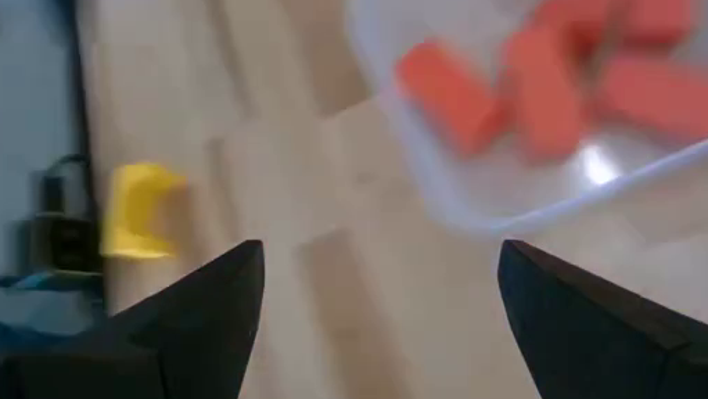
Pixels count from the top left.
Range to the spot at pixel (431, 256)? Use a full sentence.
The depth of the spot at pixel (431, 256) is 25.6 centimeters.
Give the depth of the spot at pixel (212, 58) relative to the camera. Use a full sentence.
The spot at pixel (212, 58) has a depth from the camera of 34.6 centimeters.
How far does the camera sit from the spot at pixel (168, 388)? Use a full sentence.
The spot at pixel (168, 388) has a depth from the camera of 6.1 centimeters.
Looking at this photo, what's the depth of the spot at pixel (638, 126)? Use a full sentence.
The spot at pixel (638, 126) sits 23.6 centimeters from the camera.
